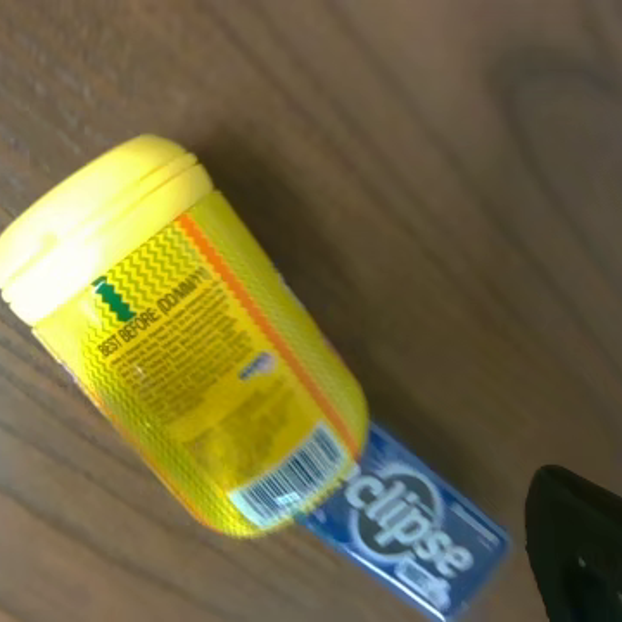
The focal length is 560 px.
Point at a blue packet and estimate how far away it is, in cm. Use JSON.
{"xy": [398, 520], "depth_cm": 17.3}
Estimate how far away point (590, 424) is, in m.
0.213
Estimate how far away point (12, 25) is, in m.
0.156
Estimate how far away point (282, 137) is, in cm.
17.5
